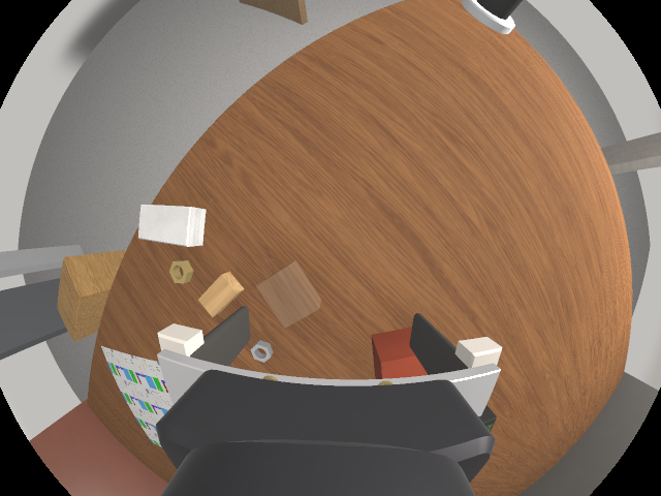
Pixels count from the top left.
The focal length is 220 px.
Measured point to point, the block located at (289,295) and the nut located at (260,354) are 74 mm apart.
Measured point to point, point (366,128) and point (420,71) are 94 mm apart.
Measured point to point, point (534,391) and point (332,159) are 406 mm apart.
Measured point to point, point (397,215) and point (184,80) are 1645 mm apart.
The camera sees the nut located at (260,354) at a depth of 173 mm.
